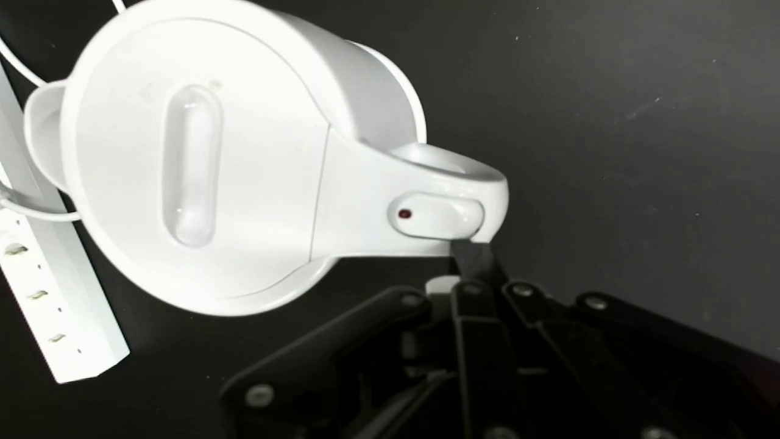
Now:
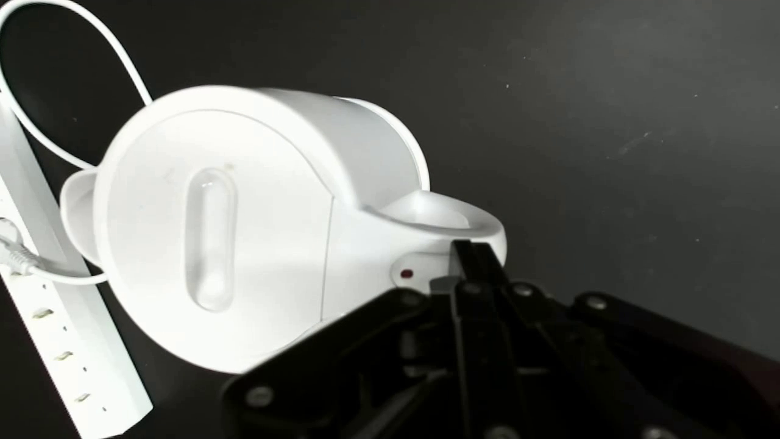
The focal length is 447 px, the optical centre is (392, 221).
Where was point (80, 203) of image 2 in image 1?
[47, 123]
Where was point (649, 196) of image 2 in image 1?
[655, 165]
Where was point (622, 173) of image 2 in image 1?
[630, 139]
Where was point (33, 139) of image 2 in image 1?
[6, 63]
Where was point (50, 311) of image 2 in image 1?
[24, 248]
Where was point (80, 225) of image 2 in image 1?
[46, 148]
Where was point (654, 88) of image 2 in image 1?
[672, 50]
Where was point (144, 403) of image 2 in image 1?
[120, 348]
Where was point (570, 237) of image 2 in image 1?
[569, 203]
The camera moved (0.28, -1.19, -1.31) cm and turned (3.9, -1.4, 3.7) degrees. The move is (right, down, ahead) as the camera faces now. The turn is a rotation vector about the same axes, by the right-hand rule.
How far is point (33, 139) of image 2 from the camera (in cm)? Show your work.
Match in image 1: (6, 63)
Lens distortion: small
Without the rotation = (6, 63) rotated by (-3.9, 1.4, -3.7) degrees = (24, 123)
Shift in y = 123 - 139 = -16 px
Pixels from centre = 123 - 221 = -98 px
Depth = (focal length × move down - pixels from centre × move ahead) / shift = (447 × (-1.19) - (-98) × (-1.31)) / (-16) = (-531.93 - 128.38) / (-16) = -660.31 / (-16) = 41.3 cm
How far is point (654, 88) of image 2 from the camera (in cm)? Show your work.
Match in image 1: (672, 50)
Lens distortion: small
Without the rotation = (672, 50) rotated by (-3.9, 1.4, -3.7) degrees = (670, 64)
Shift in y = 64 - 88 = -24 px
Pixels from centre = 64 - 221 = -157 px
Depth = (focal length × move down - pixels from centre × move ahead) / shift = (447 × (-1.19) - (-157) × (-1.31)) / (-24) = (-531.93 - 205.67) / (-24) = -737.6 / (-24) = 30.7 cm
